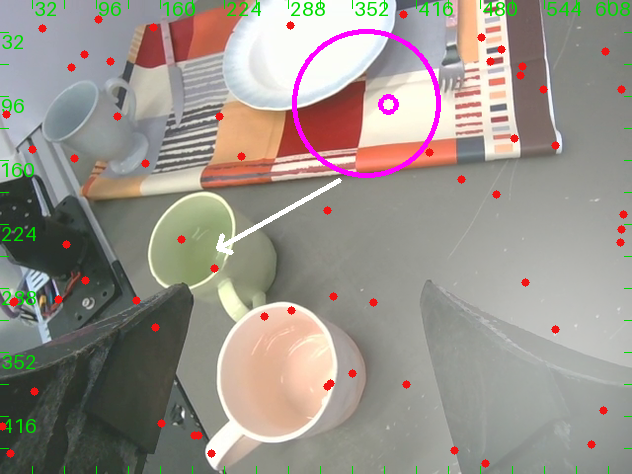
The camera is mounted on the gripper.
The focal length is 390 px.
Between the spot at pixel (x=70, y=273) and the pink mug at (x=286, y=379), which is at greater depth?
The spot at pixel (x=70, y=273).

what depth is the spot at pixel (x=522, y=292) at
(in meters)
0.295 meters.

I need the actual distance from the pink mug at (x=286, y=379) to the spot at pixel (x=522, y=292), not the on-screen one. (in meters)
0.201 meters.

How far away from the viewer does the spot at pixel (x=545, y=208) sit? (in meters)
0.310 meters.

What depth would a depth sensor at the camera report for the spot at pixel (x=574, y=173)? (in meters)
0.312 meters.

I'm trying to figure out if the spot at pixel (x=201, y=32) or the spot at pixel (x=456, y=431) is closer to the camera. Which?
The spot at pixel (x=456, y=431).

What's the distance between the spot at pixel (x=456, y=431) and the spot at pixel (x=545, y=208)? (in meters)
0.256 meters.

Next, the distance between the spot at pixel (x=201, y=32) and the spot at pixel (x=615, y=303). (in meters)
0.596 meters.

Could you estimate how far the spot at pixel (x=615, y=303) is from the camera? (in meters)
0.270 meters.

